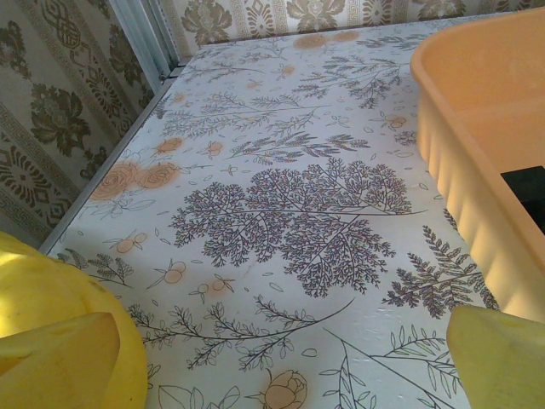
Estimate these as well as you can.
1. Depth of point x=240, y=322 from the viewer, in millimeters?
about 170 mm
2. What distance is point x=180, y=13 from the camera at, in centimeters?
about 42.5 cm
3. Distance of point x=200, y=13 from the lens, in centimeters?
about 42.2 cm
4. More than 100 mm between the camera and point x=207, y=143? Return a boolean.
true
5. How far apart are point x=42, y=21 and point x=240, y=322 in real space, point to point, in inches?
about 13.3 in
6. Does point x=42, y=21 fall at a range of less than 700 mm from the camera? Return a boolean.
true
